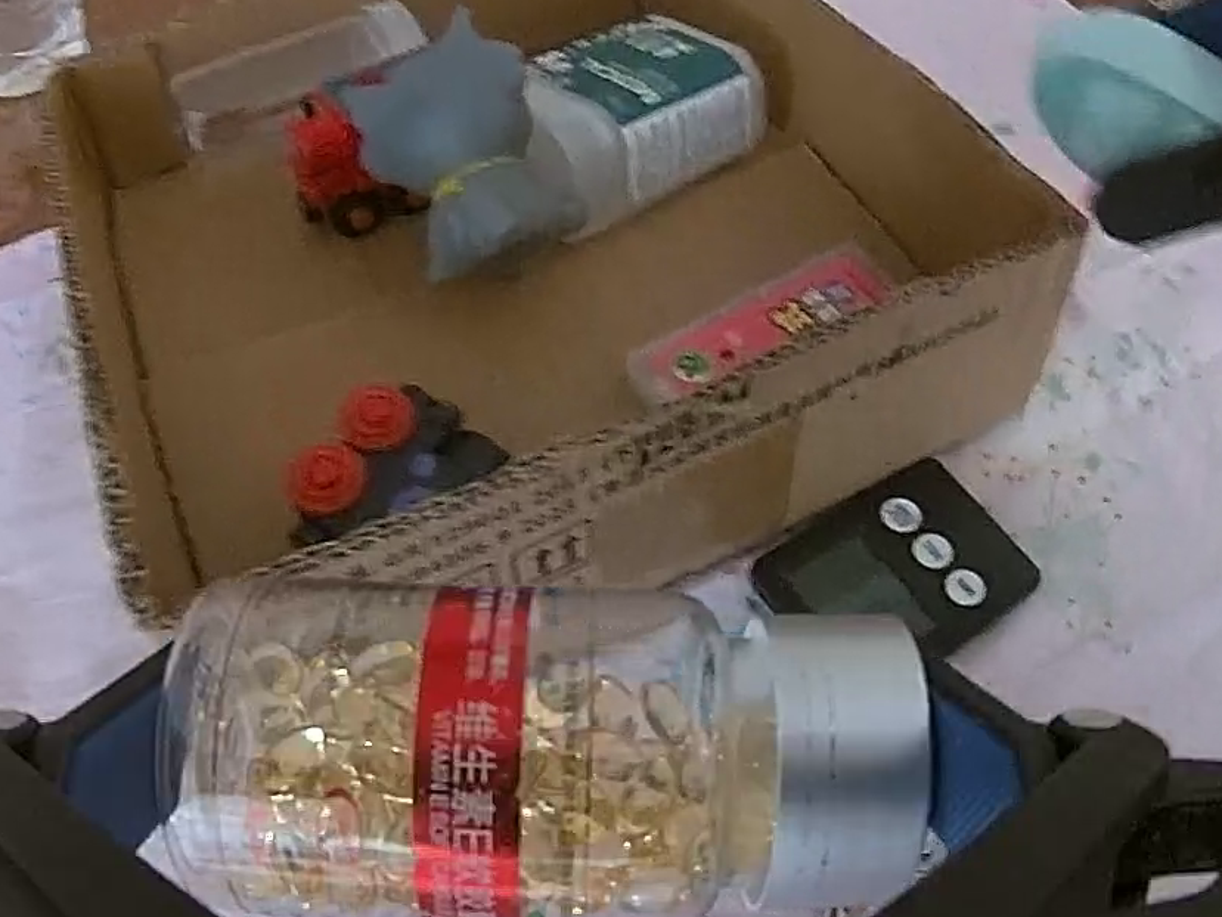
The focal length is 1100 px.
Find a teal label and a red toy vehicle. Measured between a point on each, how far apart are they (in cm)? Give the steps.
Teal label: pixel (638, 67), depth ~ 34.6 cm
Red toy vehicle: pixel (343, 192), depth ~ 35.1 cm
Difference in the image plane ~ 10.4 cm
Depth difference = 35.1 - 34.6 = 0.5 cm
Total distance = sqrt(difference in the image plane**2 + depth difference**2) = sqrt(10.4**2 + 0.5**2) = 10.4 cm
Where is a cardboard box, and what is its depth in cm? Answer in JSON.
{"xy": [229, 319], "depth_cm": 34.0}
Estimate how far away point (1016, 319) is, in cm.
27.0
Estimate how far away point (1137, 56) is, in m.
0.190
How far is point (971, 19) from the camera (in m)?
0.471
